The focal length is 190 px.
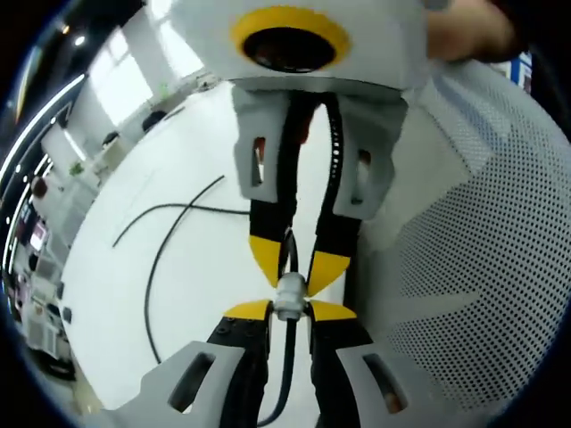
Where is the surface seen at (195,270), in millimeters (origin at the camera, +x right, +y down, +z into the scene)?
(-140, 83, 252)

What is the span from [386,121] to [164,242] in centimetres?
37.0

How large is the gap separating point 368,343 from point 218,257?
243 millimetres

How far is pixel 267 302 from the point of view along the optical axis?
103 millimetres

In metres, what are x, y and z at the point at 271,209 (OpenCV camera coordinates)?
(-0.009, -0.003, 0.101)

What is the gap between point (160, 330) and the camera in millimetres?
199

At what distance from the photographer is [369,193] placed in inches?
3.24

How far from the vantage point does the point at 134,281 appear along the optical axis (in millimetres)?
260

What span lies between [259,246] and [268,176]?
0.043 m

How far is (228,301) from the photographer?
21.6cm

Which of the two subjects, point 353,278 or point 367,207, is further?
point 353,278

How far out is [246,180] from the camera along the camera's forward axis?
97 mm

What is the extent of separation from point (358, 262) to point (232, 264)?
0.167 metres

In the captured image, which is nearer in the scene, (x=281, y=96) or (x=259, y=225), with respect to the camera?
(x=281, y=96)

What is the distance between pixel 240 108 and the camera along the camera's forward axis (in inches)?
3.21

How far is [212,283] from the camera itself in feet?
0.769
